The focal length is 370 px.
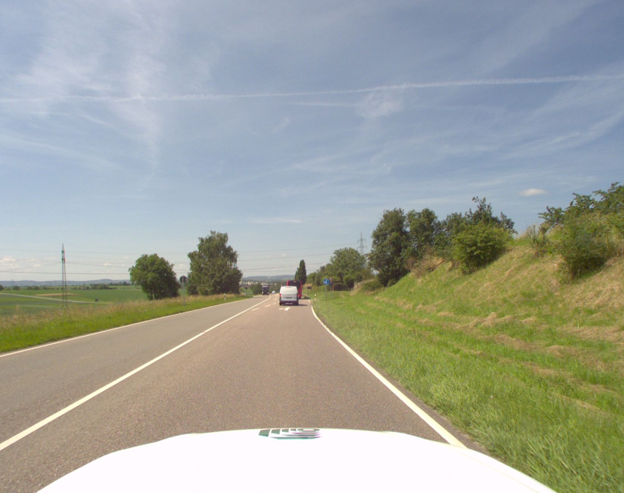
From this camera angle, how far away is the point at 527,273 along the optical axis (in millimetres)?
13640

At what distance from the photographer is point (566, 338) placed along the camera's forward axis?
27.2 feet

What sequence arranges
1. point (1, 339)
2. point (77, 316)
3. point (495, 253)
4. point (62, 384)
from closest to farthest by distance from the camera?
point (62, 384) < point (1, 339) < point (77, 316) < point (495, 253)

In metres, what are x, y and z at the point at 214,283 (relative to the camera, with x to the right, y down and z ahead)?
(-18.91, 7.04, 69.93)

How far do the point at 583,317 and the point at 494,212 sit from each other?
149 feet

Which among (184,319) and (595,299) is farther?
(184,319)

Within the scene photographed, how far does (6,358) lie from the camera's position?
25.6ft

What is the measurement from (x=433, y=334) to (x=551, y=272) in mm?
4161

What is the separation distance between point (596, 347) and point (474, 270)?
1128 cm

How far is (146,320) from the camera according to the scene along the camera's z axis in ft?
59.6

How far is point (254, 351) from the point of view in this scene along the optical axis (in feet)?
29.3

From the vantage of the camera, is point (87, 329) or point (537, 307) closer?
point (537, 307)

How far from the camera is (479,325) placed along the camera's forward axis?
1170cm

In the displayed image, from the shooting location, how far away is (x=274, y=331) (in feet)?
44.0

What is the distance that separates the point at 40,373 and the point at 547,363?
968 cm

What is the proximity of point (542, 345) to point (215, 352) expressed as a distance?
295 inches

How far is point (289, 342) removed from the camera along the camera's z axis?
413 inches

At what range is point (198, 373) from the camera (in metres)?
6.44

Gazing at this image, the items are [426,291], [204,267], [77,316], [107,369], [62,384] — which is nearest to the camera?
[62,384]

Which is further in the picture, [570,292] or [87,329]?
[87,329]

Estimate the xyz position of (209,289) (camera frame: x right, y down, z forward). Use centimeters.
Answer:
(-1987, 821, 6997)

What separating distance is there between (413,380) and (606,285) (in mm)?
7032

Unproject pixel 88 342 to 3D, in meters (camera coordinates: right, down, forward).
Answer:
(-6.69, 2.80, 10.41)
